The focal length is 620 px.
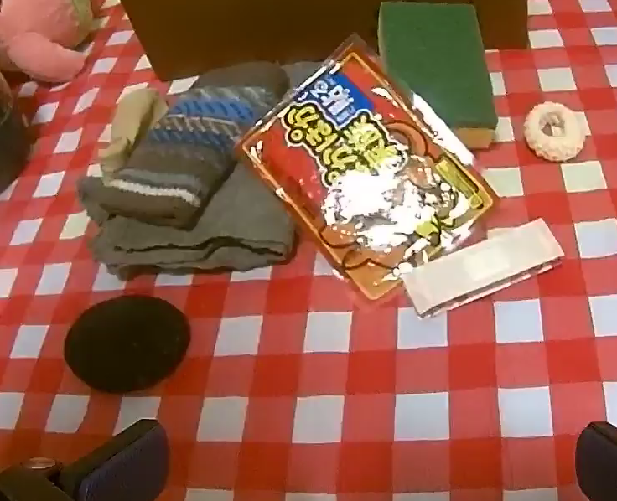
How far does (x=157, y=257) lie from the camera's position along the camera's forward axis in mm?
405

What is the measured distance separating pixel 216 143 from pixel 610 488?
34.8 cm

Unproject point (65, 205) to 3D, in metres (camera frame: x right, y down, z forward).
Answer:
(-0.207, -0.039, 0.505)

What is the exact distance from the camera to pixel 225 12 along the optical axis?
0.506m

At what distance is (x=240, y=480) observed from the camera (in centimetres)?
31.1

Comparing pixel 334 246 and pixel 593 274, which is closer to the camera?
pixel 593 274

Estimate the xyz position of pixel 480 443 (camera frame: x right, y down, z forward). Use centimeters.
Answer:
(8.4, 9.5, 29.0)

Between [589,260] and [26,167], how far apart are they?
1.635ft

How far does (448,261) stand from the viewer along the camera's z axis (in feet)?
1.147

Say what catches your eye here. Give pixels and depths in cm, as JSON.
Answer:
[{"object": "white scrunchie", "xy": [555, 128], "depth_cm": 41.8}, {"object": "striped knit sock", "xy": [180, 149], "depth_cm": 41.3}, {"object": "pink plush", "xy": [12, 2], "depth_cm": 57.0}, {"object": "grey cloth", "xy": [205, 233], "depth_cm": 39.6}, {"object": "orange snack packet", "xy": [365, 174], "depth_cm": 38.1}, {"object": "green sponge", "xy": [437, 65], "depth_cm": 40.3}]

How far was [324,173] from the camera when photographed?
0.387 metres

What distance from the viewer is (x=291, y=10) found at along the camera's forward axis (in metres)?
0.493

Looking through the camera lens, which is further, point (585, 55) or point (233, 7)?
point (233, 7)

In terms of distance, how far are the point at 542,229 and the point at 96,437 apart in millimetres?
290

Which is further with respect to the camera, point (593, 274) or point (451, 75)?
point (451, 75)

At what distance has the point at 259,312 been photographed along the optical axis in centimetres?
38.0

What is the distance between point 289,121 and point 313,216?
6.5 centimetres

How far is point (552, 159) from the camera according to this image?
394 millimetres
